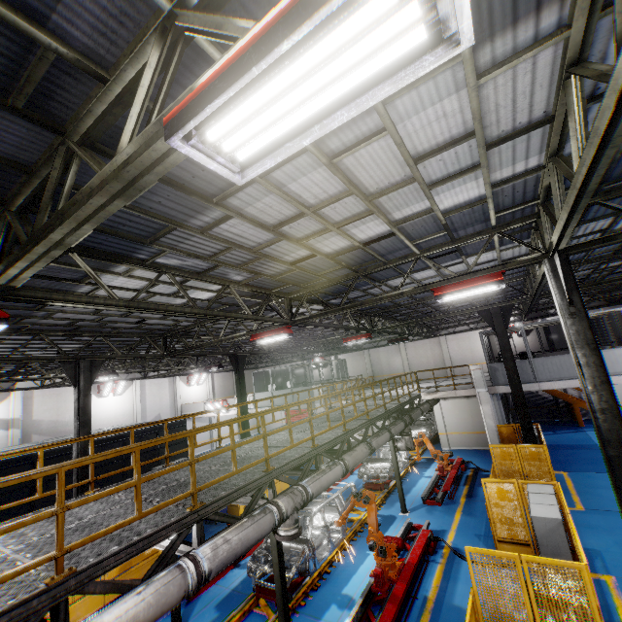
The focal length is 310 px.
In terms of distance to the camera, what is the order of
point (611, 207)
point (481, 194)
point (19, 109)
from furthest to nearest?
point (611, 207)
point (481, 194)
point (19, 109)

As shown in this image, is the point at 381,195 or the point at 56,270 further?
the point at 56,270

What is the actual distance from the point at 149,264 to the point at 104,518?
4.99 m

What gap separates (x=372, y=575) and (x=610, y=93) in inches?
442

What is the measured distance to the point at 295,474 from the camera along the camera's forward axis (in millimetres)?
9117

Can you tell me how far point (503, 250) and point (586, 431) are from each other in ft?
61.9

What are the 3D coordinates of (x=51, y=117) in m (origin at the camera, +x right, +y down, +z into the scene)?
(-2.70, -2.01, 3.23)

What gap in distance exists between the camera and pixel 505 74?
3.51 metres

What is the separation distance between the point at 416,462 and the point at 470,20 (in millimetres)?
21770

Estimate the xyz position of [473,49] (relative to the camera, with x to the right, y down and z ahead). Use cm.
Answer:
(166, -266, 316)

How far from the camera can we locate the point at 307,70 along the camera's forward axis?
5.16 ft

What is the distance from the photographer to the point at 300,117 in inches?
71.2

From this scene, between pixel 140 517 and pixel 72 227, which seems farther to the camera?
pixel 140 517

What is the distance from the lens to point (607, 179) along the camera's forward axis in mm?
6277

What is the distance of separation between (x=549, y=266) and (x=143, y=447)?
8935 mm

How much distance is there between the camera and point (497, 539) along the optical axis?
374 inches

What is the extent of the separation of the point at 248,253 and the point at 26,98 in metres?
4.57

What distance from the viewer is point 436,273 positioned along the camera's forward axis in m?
11.5

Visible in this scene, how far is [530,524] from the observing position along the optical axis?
909 cm

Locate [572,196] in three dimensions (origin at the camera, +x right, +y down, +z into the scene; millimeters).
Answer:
(3698, -1612, 4391)

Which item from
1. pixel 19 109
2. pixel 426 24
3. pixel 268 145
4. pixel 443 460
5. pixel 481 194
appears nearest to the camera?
pixel 426 24

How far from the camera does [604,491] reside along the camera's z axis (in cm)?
1250

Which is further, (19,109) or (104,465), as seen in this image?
(104,465)
